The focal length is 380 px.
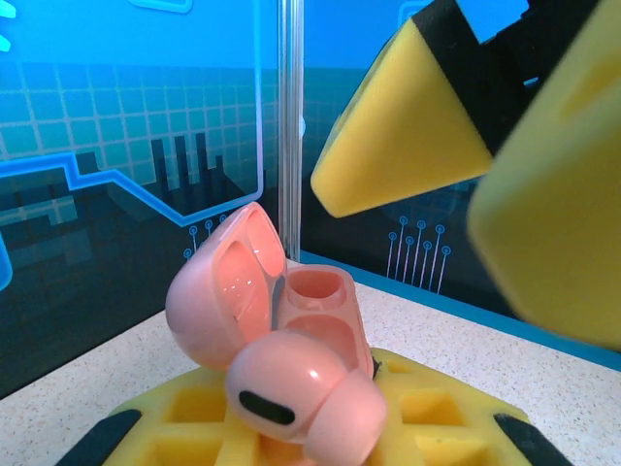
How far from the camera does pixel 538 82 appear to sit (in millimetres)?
121

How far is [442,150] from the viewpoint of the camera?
0.12m

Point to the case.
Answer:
(320, 291)

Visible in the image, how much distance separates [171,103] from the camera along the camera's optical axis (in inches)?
23.44

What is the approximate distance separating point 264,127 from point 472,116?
695 mm

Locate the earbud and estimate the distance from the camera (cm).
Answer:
(301, 388), 5.3 cm

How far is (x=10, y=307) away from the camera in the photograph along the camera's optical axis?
472mm

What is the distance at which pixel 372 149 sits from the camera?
12.0 cm

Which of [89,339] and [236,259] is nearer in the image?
[236,259]

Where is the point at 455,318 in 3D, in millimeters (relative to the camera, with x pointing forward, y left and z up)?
(667, -257, -153)

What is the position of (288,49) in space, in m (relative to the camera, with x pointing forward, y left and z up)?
(0.748, 0.043, 0.363)

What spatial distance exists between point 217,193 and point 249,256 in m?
0.66

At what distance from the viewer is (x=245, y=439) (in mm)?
61

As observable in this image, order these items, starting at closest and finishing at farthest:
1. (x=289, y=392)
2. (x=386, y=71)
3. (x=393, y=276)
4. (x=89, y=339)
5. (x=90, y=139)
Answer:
(x=289, y=392) → (x=386, y=71) → (x=90, y=139) → (x=89, y=339) → (x=393, y=276)

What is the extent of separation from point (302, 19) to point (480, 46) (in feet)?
2.34

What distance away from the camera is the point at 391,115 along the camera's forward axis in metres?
0.12

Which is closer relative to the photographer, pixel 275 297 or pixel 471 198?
pixel 275 297

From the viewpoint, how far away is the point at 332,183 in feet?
0.39

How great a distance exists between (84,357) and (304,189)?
532mm
